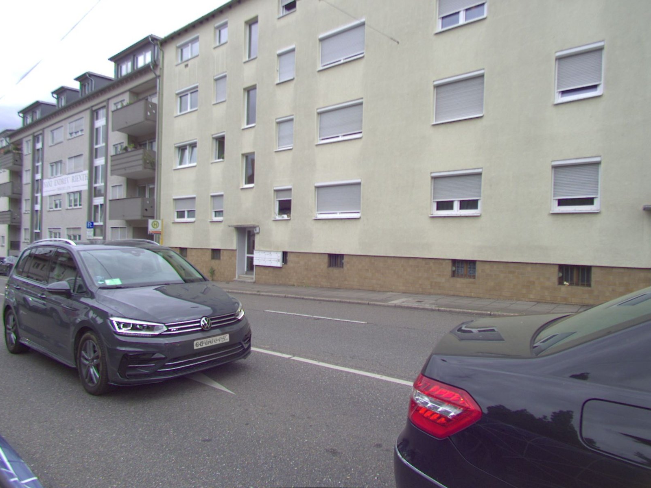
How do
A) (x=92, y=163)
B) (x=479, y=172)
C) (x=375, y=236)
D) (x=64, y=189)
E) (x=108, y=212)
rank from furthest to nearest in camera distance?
(x=64, y=189), (x=92, y=163), (x=108, y=212), (x=375, y=236), (x=479, y=172)

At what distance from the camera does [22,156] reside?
129 ft

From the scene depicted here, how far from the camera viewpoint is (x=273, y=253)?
17.5 metres

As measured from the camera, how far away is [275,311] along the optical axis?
33.9ft

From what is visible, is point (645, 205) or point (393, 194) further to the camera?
point (393, 194)

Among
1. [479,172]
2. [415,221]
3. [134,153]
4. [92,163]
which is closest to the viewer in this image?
[479,172]

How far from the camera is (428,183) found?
13.3m

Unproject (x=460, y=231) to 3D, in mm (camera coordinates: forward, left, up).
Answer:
(12592, -4155, 384)

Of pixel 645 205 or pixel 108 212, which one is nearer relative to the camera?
pixel 645 205

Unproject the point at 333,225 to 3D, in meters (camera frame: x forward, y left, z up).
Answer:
(15.62, -0.29, 0.67)

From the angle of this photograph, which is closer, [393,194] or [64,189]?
[393,194]

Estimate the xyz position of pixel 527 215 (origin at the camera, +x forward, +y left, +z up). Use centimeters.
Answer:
(1144, -565, 77)

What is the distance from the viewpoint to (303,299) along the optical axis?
13492 millimetres

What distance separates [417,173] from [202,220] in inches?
470

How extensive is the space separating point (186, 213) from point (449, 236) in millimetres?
14783

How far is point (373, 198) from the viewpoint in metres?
14.5

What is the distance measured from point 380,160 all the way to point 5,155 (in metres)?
43.0

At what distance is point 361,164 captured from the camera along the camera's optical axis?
48.7 ft

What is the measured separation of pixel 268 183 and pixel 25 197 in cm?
3358

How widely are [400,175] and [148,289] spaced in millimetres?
10677

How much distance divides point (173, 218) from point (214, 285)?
18945 mm

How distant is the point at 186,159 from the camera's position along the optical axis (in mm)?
22017

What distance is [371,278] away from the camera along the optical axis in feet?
47.8
